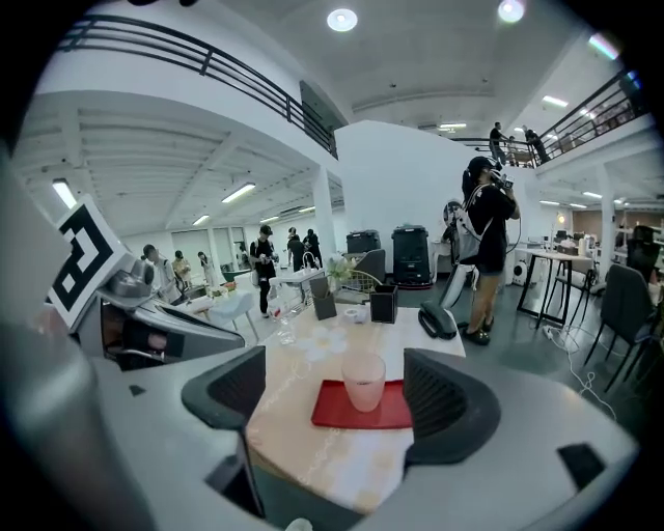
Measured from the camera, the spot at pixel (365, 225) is 9.9 ft away.
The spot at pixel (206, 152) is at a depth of 5.2 ft.
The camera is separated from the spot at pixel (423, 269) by 7.6 ft.
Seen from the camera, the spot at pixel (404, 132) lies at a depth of 7.9 ft.
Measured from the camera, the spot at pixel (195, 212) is 11.0 ft away.
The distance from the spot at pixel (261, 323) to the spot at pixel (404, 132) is 14.8 ft.
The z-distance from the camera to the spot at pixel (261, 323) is 7.8 ft.
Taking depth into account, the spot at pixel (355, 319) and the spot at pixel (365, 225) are 9.0 ft apart.
